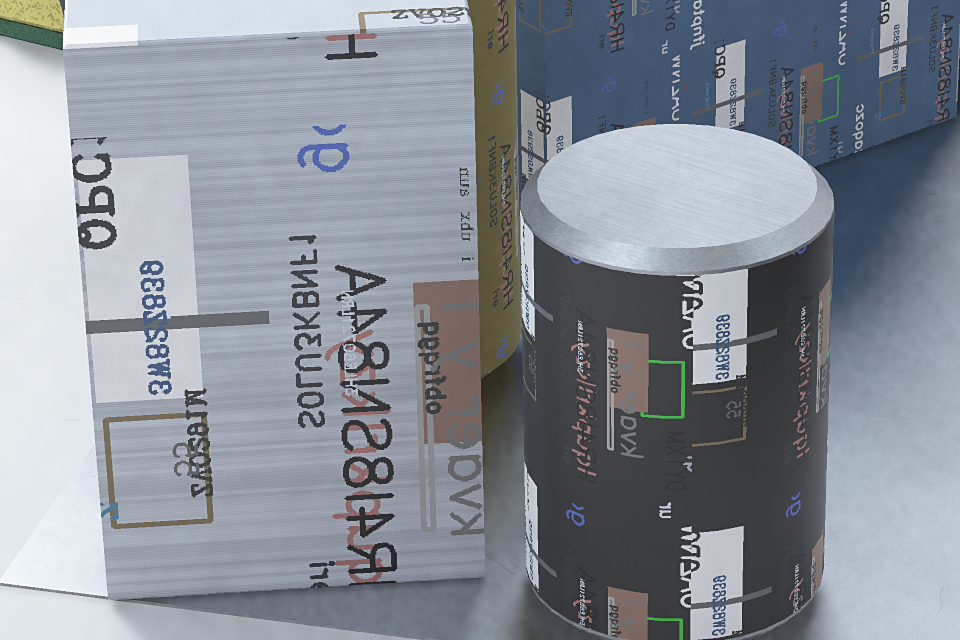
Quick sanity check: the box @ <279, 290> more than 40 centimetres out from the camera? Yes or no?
yes
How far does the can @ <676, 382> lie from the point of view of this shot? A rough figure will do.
Its depth is about 84 centimetres.
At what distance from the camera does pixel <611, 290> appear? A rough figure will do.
Depth: 83 centimetres.
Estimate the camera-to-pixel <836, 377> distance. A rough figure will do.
The depth is 99 centimetres.
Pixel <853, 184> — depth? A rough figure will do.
110 centimetres or so.
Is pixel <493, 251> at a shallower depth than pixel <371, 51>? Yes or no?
no
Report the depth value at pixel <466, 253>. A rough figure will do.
I'd estimate 86 centimetres.
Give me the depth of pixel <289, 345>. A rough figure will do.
87 centimetres.
